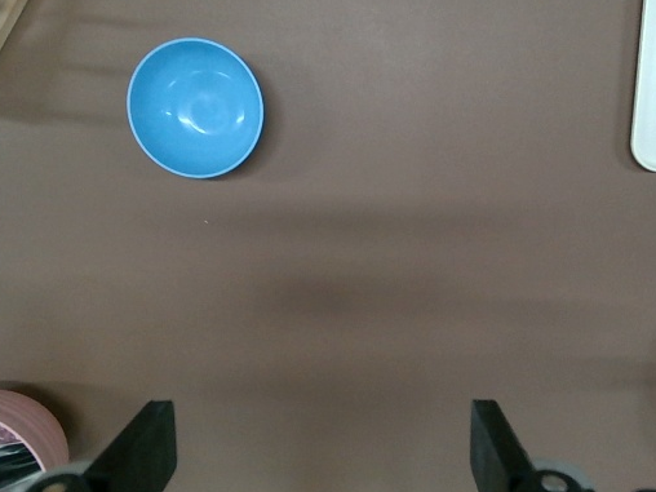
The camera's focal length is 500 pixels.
Question: Does the width of the blue bowl near (195, 105) exceed 17 cm?
1: Yes
2: No
Answer: 2: No

